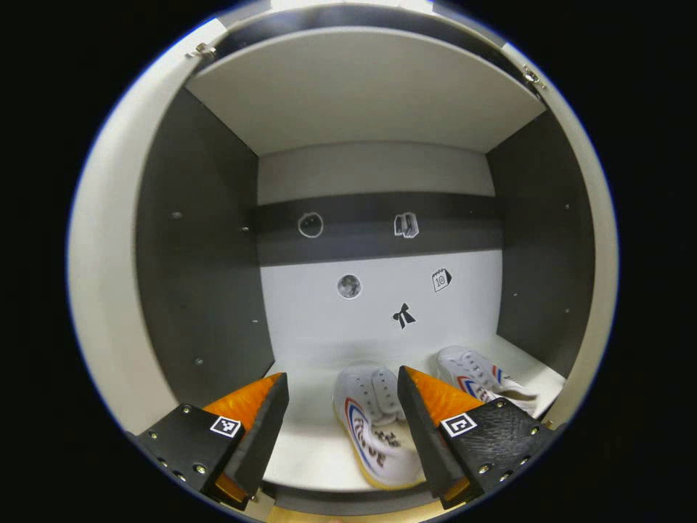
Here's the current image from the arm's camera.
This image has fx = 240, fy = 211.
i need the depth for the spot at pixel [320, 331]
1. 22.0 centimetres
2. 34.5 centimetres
2.
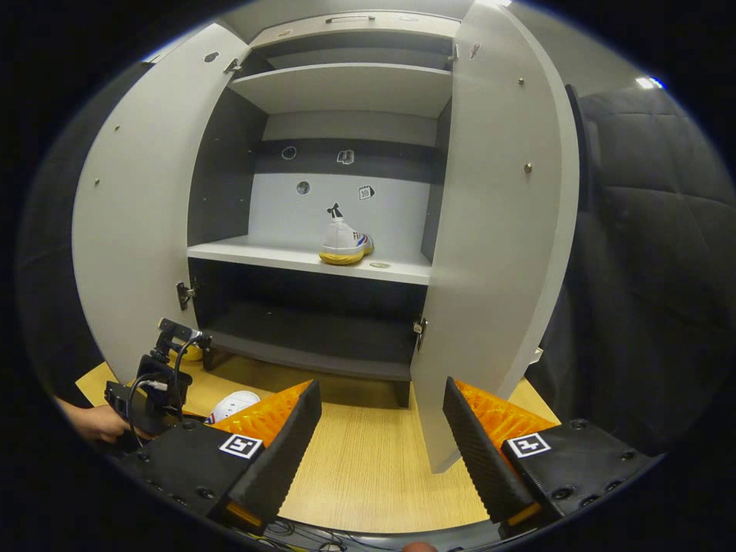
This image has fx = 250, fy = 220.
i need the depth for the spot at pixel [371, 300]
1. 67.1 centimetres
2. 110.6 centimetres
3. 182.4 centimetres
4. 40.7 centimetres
1.
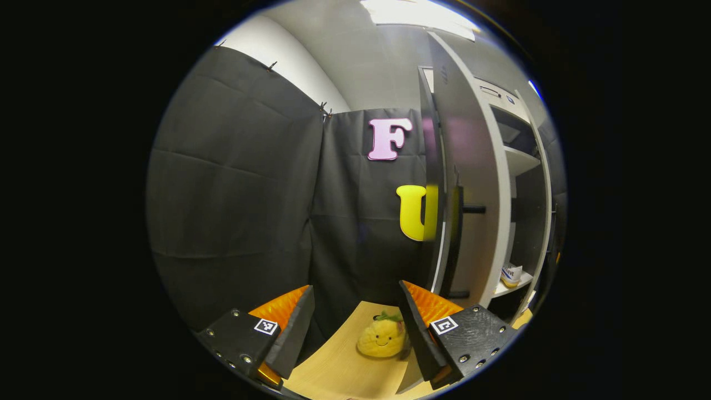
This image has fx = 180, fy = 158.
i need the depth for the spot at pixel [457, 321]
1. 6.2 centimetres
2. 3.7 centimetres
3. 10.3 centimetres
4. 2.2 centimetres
1.
